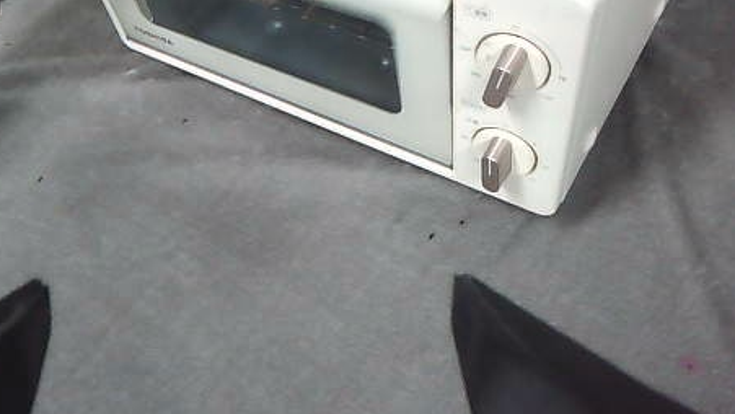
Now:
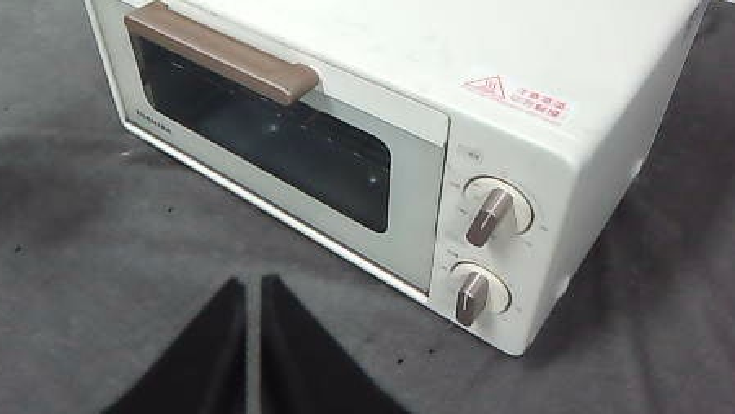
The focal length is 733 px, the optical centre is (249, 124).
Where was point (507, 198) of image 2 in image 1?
[521, 52]
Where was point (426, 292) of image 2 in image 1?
[450, 165]
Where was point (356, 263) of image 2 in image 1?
[376, 147]
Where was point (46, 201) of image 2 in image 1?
[61, 129]
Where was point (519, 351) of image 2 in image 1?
[550, 210]
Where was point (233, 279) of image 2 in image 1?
[255, 180]
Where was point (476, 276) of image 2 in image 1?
[498, 140]
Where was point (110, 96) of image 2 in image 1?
[107, 16]
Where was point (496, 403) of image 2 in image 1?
[532, 264]
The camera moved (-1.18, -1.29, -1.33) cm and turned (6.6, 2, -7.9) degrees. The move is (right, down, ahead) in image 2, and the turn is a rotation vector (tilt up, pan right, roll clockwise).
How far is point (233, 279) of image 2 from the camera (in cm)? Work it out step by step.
Same point in image 1: (255, 180)
Lens distortion: small
Without the rotation = (255, 180) rotated by (-6.6, -2, 7.9) degrees = (216, 264)
Disparity in x = 216 - 233 = -17 px
Pixels from centre = 216 - 249 = -33 px
Depth = (focal length · move right - pixels from centre · move ahead) / disparity = (733 · (-1.18) - (-33) · (-1.33)) / (-17) = (-864.94 - 43.89) / (-17) = -908.83 / (-17) = 53.5 cm
